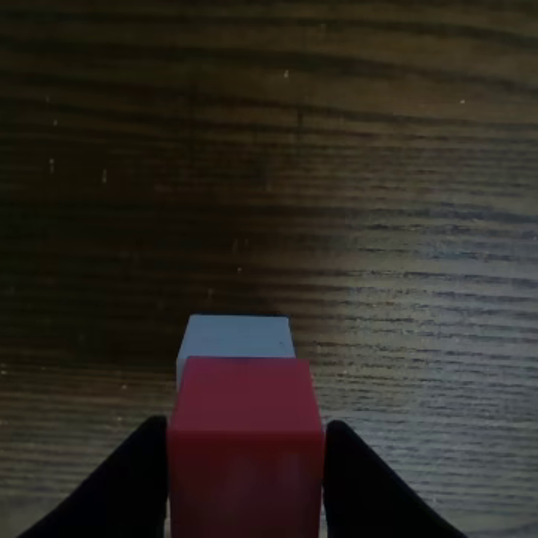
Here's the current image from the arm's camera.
Benchmarked against the red cube at (247, 467), is the pale cube at (238, 336) farther or closer from the viewer's standpoint?
farther
Regarding the picture, is the red cube at (247, 467) down or up from the pale cube at (238, 336)?
down
